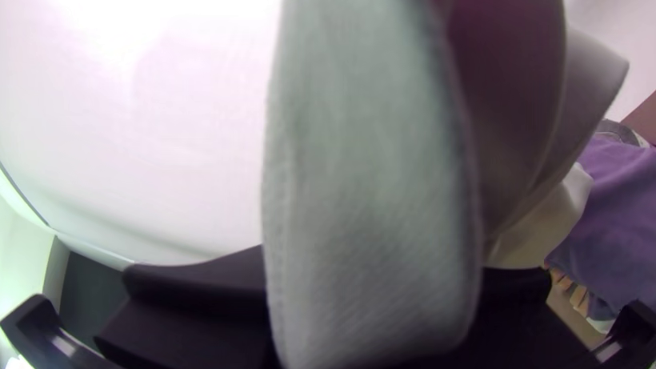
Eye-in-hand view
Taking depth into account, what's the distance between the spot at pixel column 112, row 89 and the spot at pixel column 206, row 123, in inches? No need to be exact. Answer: 6in.
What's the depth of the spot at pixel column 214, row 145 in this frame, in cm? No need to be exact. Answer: 38cm.
